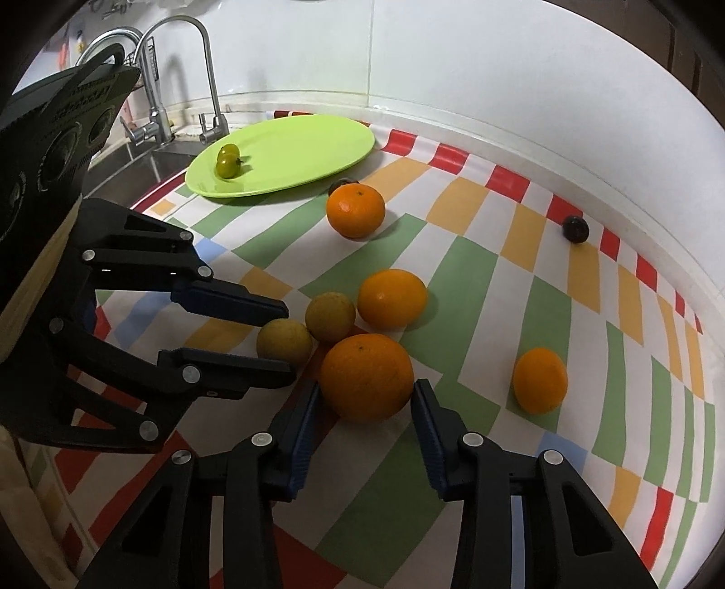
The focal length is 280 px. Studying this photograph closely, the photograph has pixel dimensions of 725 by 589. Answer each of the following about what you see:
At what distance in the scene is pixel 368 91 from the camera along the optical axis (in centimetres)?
28.4

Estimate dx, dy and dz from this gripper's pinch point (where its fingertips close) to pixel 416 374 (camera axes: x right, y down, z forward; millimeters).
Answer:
(24, -4, 11)

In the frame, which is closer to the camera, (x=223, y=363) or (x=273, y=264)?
(x=223, y=363)

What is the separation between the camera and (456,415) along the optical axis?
0.089 m

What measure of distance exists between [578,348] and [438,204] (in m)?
0.168

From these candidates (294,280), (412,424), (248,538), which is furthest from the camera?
(294,280)

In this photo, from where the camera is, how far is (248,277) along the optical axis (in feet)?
0.569

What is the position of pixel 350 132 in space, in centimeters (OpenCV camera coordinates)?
(-1.9, -21.5, 28.5)

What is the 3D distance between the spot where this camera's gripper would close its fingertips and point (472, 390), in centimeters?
5.5

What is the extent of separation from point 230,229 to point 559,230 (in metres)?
0.313

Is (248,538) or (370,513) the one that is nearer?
(248,538)

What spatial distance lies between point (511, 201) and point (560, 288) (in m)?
0.119

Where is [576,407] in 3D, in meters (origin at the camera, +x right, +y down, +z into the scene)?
(0.128, 0.058, 0.128)

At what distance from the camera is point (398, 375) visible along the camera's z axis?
10.5 cm

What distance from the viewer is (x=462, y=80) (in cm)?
21.9

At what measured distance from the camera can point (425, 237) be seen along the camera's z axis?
20.4cm

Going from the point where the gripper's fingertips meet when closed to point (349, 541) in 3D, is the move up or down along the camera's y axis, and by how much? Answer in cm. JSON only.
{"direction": "down", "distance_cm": 6.3}

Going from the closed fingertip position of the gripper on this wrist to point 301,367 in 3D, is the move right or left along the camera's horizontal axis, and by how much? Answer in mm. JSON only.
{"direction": "left", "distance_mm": 33}

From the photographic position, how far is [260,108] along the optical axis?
0.359 metres

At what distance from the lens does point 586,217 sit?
23.1cm

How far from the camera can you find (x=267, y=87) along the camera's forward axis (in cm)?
33.4

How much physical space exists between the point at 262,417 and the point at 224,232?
156 millimetres

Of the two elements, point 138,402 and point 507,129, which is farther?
point 507,129

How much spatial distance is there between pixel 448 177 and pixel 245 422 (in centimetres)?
28.8

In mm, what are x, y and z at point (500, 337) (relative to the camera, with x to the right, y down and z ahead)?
(81, 16, 155)

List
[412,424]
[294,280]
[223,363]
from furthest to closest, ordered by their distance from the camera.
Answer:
[294,280] → [412,424] → [223,363]

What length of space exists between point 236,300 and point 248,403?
0.052 metres
